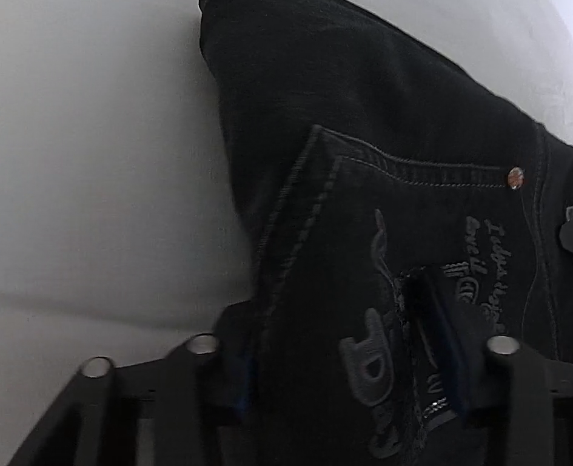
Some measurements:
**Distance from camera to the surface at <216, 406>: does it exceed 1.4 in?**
yep

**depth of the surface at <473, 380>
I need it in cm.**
6.8 cm

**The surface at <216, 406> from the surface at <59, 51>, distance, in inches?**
3.8 in

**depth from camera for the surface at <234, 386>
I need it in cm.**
7.6 cm

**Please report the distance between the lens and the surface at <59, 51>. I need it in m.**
0.084 m

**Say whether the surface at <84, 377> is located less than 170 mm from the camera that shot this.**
yep

